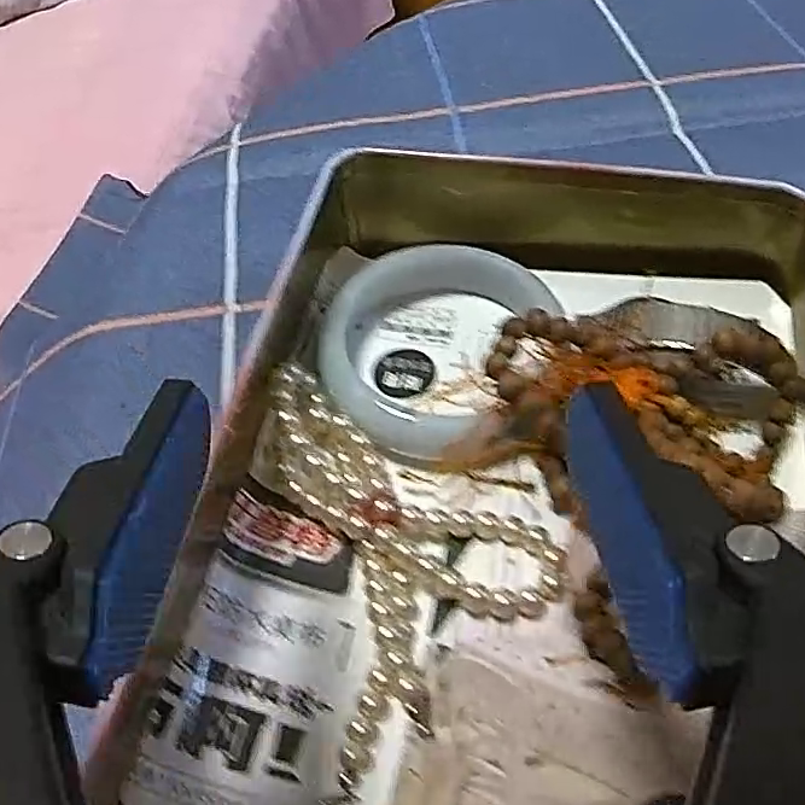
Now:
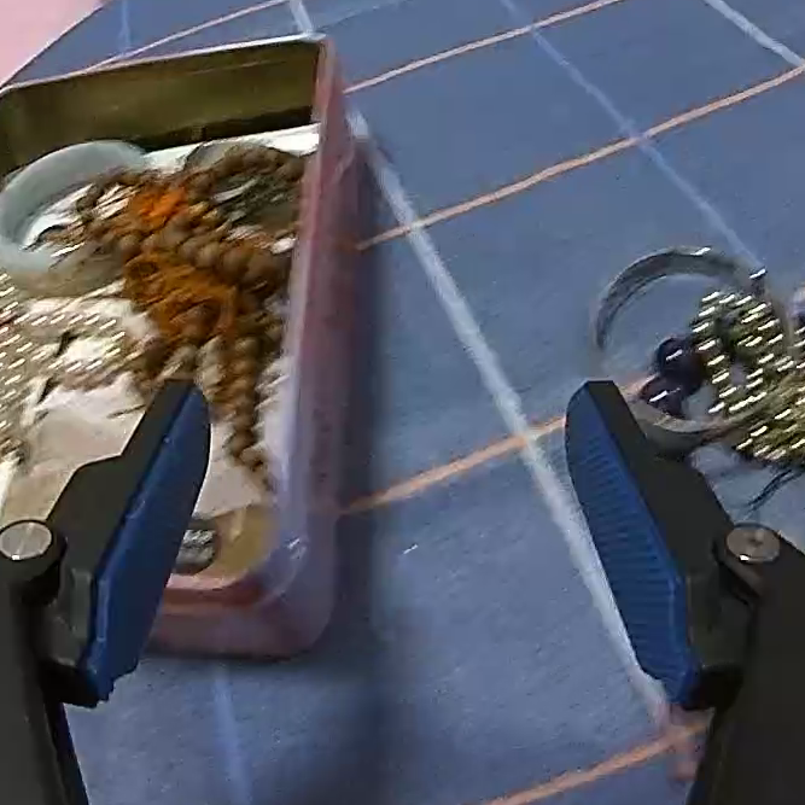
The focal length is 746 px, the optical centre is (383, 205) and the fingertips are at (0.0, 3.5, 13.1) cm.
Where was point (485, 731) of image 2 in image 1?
out of view
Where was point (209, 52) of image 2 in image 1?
[665, 177]
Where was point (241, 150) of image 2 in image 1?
[730, 330]
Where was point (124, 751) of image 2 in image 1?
out of view
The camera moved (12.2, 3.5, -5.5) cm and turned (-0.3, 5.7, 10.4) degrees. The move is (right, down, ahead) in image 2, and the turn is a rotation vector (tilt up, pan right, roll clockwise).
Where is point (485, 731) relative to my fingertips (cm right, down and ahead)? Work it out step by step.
Match in image 1: out of view, so can't triangulate
Estimated depth ≈ 12.8 cm
Right of the camera ≈ 2.2 cm
Down from the camera ≈ 11.2 cm
From the fingertips = (right, down, depth) - fingertips = (2.2, 11.2, 12.8) - (0.0, 3.5, 13.1) = (2.2, 7.7, -0.3) cm
Between the fingers? no
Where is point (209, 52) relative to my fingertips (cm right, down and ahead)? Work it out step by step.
Match in image 1: (665, 177)
Lens distortion: small
Without the rotation = (665, 177) rotated by (0.3, -5.7, -10.4) degrees = (574, 132)
Shift in x = 574 - 209 = 365 px
Pixels from centre = 574 - 383 = 191 px
Depth = (focal length × move right - pixels from centre × move ahead) / shift = (746 × 12.2 - 191 × (-5.5)) / 365 = (9101.2 - (-1050.5)) / 365 = 10151.7 / 365 = 27.8 cm
Right of the camera ≈ -6.8 cm
Down from the camera ≈ -5.9 cm
From the fingertips = (right, down, depth) - fingertips = (-6.8, -5.9, 27.8) - (0.0, 3.5, 13.1) = (-6.8, -9.4, 14.7) cm
Between the fingers? no
